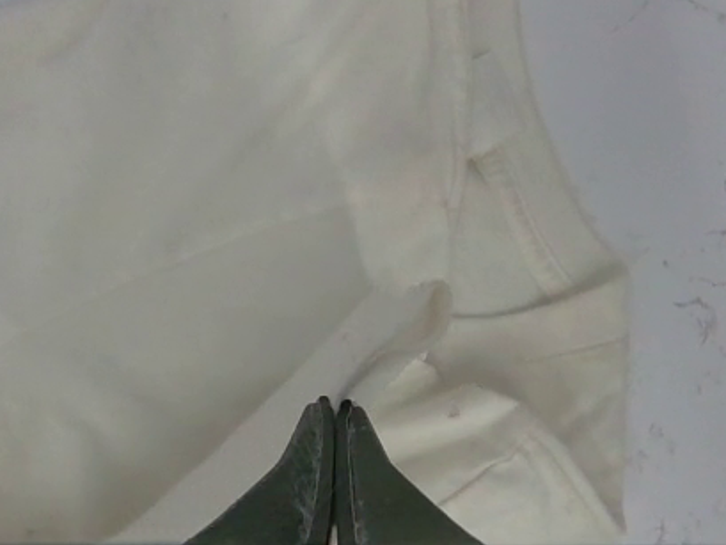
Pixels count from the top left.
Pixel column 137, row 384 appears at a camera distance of 10 in.
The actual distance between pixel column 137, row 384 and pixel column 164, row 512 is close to 2 in.
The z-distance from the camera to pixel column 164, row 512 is 10 in.
